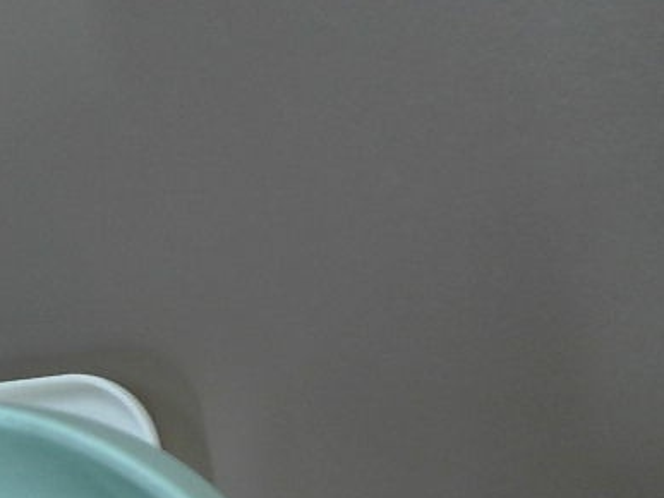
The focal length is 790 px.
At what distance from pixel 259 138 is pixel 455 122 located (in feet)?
0.233

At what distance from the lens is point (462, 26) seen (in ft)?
0.929

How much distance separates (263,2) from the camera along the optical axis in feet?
0.977

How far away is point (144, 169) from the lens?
1.009ft

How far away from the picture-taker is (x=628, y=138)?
0.272 m

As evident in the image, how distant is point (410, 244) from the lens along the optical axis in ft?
0.942

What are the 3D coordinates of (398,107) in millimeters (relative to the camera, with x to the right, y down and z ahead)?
(23, -50, 288)

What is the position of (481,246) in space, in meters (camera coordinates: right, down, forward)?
(0.052, -0.001, 0.282)

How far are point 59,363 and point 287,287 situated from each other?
0.103 meters

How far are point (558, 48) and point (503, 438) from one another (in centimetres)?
13.4

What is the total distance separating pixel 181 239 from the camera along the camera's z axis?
304 millimetres

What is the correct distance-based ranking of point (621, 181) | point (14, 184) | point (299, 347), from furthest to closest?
point (14, 184) > point (299, 347) > point (621, 181)

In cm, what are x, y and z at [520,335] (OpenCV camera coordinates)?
(6.5, 3.0, 28.0)

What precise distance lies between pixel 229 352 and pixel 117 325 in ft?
0.158

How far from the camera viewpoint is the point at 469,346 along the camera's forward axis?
0.283 metres

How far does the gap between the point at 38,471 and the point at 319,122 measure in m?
0.162

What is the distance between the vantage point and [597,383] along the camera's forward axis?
27.5cm

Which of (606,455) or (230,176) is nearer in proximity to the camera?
(606,455)

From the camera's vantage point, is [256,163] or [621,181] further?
[256,163]

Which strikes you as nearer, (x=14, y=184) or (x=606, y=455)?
(x=606, y=455)

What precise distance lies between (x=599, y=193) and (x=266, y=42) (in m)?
0.129

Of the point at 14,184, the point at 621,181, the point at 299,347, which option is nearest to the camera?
the point at 621,181

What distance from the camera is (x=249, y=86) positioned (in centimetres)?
29.9
